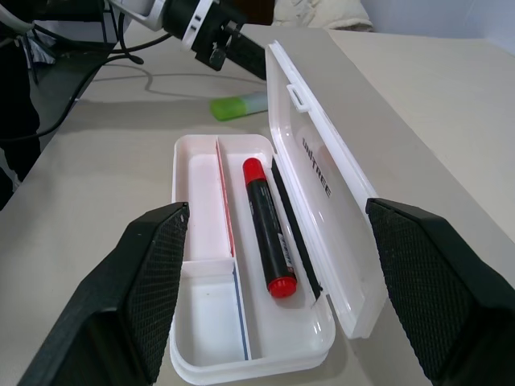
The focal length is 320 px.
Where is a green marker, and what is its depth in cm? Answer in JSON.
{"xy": [226, 108], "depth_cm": 35.0}
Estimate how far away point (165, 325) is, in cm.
7.7
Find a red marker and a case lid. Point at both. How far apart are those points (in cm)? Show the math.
Red marker: pixel (278, 267), depth ≈ 19.1 cm
Case lid: pixel (330, 189), depth ≈ 17.7 cm
Offset in the image plane ≈ 5.5 cm
Depth offset = 19.1 − 17.7 = 1.4 cm
Distance = √(offset in the image plane² + depth offset²) = √(5.5² + 1.4²) = 5.7 cm
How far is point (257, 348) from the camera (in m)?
0.171
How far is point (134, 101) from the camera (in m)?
0.360
